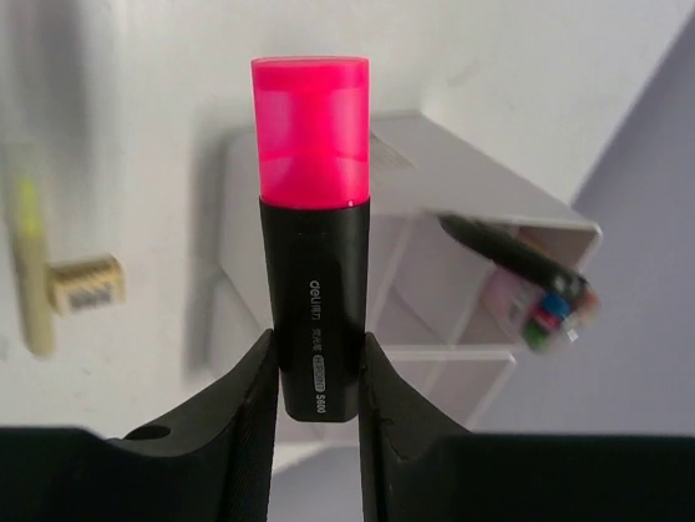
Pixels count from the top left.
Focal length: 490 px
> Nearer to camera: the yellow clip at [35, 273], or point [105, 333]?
the yellow clip at [35, 273]
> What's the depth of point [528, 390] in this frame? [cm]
It's about 70.3 centimetres away.
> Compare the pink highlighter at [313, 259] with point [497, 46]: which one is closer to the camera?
The pink highlighter at [313, 259] sits closer.
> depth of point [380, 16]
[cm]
25.5 centimetres, roughly.
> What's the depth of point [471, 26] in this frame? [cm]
The depth is 29.7 centimetres.
